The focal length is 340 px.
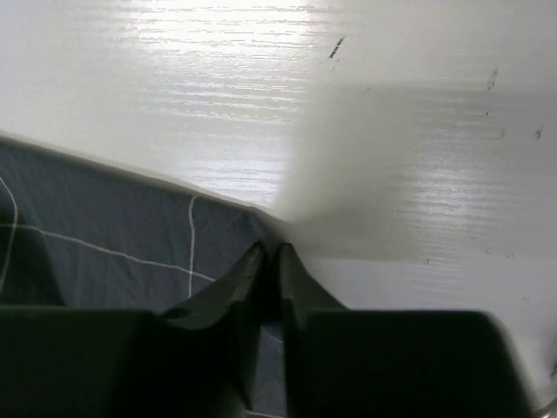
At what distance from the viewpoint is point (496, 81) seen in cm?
9.8

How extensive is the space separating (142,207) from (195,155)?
0.039m

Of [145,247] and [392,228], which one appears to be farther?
[145,247]

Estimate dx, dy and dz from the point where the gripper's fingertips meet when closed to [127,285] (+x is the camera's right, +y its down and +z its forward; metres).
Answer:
(-0.075, 0.021, 0.024)

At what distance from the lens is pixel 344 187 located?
12.7 centimetres

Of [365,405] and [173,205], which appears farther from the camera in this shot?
[173,205]

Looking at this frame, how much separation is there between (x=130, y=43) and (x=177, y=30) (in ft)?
0.062

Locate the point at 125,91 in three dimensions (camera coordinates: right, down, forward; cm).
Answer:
(-6.0, -4.3, 12.7)

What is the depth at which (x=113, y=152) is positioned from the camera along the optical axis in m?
0.142

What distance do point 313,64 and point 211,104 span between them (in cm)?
3.9

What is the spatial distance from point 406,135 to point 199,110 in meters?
0.073

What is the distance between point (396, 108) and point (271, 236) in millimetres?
71

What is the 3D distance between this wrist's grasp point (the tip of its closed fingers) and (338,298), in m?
0.038

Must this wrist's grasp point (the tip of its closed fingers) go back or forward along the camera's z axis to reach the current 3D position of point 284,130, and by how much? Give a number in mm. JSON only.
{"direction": "back", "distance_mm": 28}

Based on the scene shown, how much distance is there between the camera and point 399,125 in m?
0.111

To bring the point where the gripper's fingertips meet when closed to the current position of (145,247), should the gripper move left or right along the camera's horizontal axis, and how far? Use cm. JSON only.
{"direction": "left", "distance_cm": 6.0}

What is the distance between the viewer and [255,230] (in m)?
0.144

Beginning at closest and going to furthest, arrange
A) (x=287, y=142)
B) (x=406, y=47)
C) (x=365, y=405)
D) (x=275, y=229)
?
(x=365, y=405), (x=406, y=47), (x=287, y=142), (x=275, y=229)

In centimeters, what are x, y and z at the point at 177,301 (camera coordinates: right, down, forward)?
(-5.5, 4.8, 17.2)

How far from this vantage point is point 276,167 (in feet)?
0.424

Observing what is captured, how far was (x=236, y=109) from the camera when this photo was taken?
0.121 metres

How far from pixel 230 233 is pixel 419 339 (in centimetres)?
12.1

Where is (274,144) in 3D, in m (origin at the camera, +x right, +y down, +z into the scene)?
(-0.004, -0.022, 0.125)

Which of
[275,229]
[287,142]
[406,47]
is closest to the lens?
[406,47]

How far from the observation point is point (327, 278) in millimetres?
152

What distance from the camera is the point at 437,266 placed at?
0.445ft

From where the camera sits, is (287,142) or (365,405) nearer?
(365,405)
